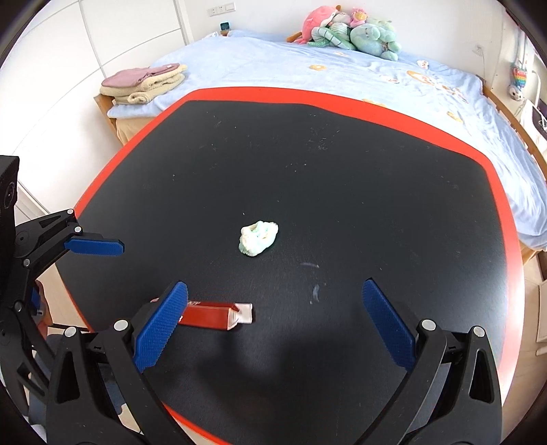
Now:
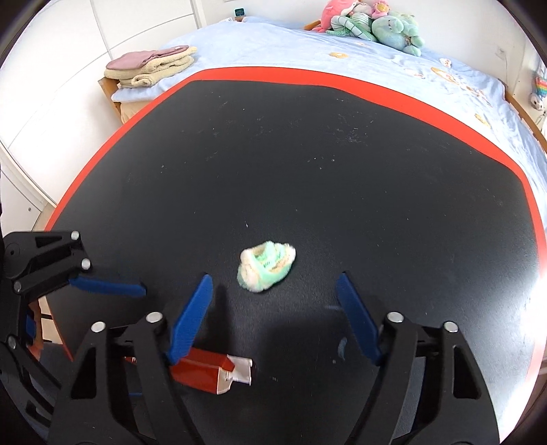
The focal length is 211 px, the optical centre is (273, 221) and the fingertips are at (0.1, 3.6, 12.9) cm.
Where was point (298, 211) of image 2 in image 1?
[279, 201]
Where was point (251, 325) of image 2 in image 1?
[250, 279]
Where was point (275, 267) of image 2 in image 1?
[265, 237]
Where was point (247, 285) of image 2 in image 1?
[246, 249]
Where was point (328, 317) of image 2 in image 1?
[307, 272]
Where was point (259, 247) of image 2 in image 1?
[253, 225]
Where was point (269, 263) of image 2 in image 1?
[261, 235]
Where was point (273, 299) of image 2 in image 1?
[265, 260]
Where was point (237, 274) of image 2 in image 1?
[239, 243]
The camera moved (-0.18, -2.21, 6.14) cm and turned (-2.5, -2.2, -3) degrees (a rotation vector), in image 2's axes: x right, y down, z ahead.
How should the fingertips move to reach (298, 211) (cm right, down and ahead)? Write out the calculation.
Same point in image 1: (279, 201)
Lens distortion: small
Without the rotation = (279, 201) rotated by (2.5, 2.2, 3) degrees = (288, 192)
Parallax in y = 192 - 211 = -19 px
Pixels from centre = 192 - 221 = -29 px
Depth = (focal length * move down - pixels from centre * move ahead) / parallax = (211 * (-2.21) - (-29) * 6.14) / (-19) = (-466.31 - (-178.06)) / (-19) = -288.25 / (-19) = 15.2 cm
Right of the camera = (x - centre x) * depth / focal length = (298 - 273) * 15.2 / 211 = 1.8 cm
Down from the camera = (y - centre y) * depth / focal length = (211 - 221) * 15.2 / 211 = -0.7 cm
Offset = (right, down, depth) - fingertips = (1.8, -0.7, 15.2) - (0.1, 3.6, 12.9) = (1.7, -4.3, 2.3) cm
Would closing now pinch that exact spot? no
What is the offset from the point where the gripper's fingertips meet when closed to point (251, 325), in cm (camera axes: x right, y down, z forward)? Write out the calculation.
Same point in image 1: (250, 279)
Lens distortion: too large to triangulate
Estimated depth ≈ 11.8 cm
Right of the camera ≈ -1.3 cm
Down from the camera ≈ 6.3 cm
Offset = (right, down, depth) - fingertips = (-1.3, 6.3, 11.8) - (0.1, 3.6, 12.9) = (-1.4, 2.7, -1.1) cm
Would closing now pinch that exact spot? no
